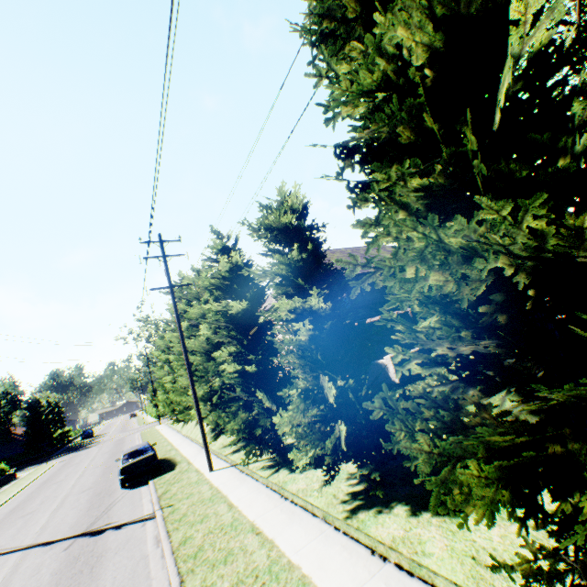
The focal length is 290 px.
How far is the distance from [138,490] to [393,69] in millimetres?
18521

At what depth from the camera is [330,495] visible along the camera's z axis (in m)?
8.18

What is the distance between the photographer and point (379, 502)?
7.18m

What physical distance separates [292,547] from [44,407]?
62400 millimetres

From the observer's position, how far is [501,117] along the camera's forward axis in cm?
388

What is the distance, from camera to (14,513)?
17125 mm

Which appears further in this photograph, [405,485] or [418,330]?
[405,485]

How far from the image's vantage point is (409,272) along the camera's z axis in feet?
13.9

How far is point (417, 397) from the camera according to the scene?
13.0 metres

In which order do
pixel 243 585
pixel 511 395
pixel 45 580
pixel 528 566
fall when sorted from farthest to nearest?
pixel 45 580 → pixel 243 585 → pixel 511 395 → pixel 528 566

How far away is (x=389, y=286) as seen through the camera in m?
4.57

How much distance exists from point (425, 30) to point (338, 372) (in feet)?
22.9

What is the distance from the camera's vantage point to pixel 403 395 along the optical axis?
8.02 metres

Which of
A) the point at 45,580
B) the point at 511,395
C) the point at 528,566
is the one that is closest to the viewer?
the point at 528,566

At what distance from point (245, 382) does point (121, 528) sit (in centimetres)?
640

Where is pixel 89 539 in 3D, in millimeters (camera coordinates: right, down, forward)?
(-7078, 8541, 10180)

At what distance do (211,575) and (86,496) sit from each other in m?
14.4

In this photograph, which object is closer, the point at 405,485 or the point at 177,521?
the point at 405,485

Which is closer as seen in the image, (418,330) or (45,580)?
(418,330)

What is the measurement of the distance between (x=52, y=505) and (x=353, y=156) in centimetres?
2281

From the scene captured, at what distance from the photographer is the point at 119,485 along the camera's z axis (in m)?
16.1

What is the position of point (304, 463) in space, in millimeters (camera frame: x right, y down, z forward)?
(300, 4452, 7680)

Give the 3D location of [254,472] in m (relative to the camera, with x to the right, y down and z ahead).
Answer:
(-1.52, 7.00, 11.46)
